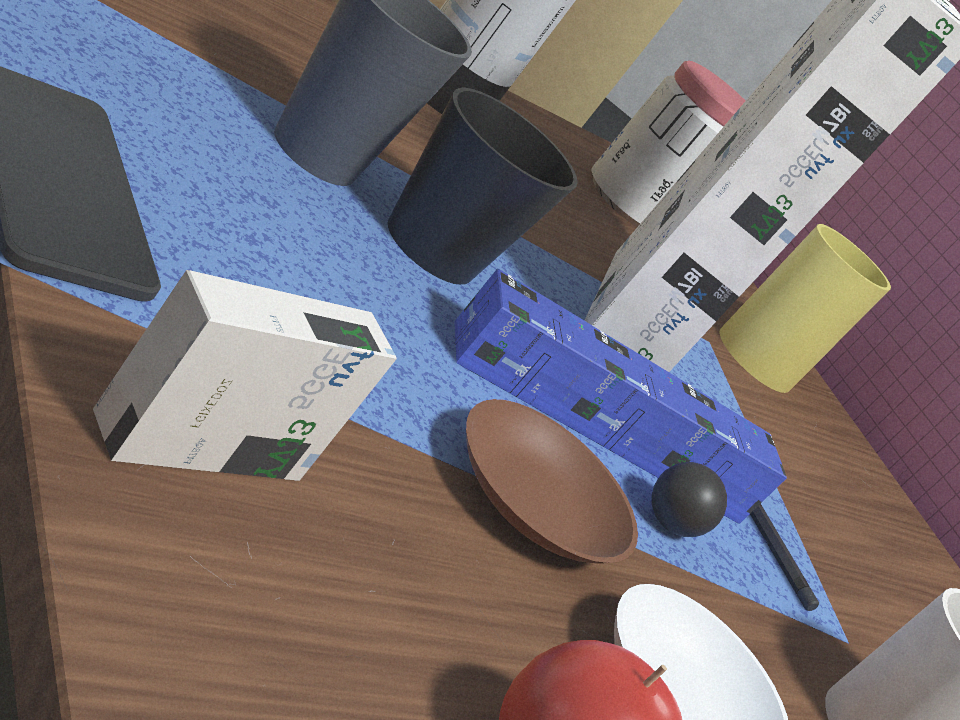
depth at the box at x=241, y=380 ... 47.7 cm
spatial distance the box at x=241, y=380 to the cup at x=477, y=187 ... 28.0 cm
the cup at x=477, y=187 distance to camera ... 72.4 cm
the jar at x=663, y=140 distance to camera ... 102.9 cm
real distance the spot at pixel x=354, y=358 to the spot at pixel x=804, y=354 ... 54.6 cm
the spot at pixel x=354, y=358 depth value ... 49.6 cm
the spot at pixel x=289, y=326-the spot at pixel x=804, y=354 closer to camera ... the spot at pixel x=289, y=326
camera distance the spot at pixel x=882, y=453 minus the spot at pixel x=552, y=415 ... 31.9 cm
